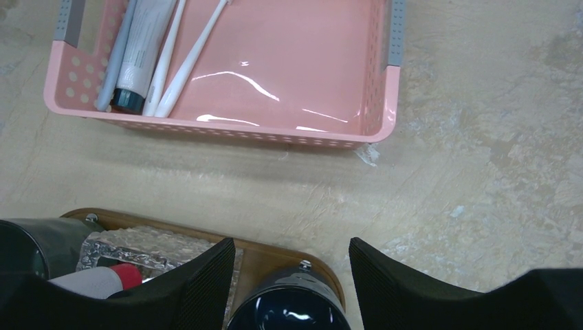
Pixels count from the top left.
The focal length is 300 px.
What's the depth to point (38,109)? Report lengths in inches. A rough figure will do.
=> Its depth is about 13 inches.
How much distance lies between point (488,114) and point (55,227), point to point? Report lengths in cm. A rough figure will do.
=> 42 centimetres
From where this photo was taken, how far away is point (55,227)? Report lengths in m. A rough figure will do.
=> The camera is 0.23 metres from point (55,227).
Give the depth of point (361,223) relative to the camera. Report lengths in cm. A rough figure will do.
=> Approximately 31 centimetres.
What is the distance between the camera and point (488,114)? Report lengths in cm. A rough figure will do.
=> Depth: 32 centimetres.
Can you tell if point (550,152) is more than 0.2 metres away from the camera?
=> Yes
